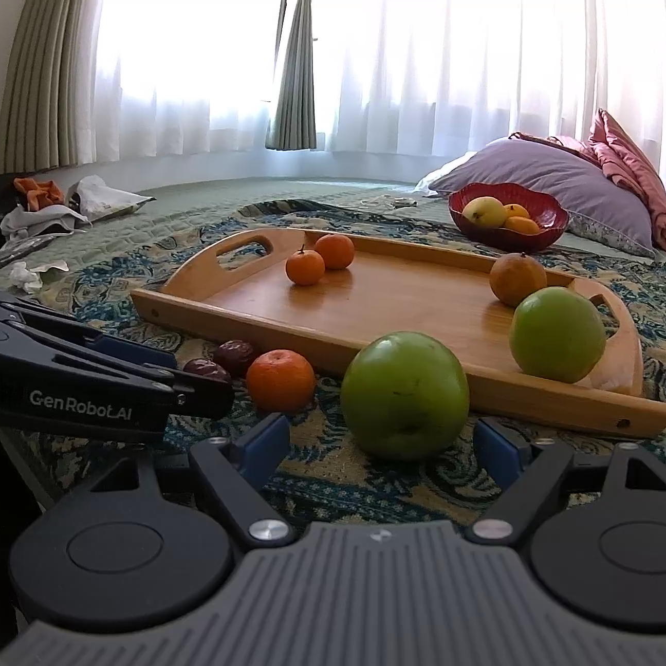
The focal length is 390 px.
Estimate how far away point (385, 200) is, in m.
1.042
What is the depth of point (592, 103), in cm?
127.9
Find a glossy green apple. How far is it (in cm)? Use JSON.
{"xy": [405, 393], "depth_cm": 14.7}
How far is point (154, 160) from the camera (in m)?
1.126
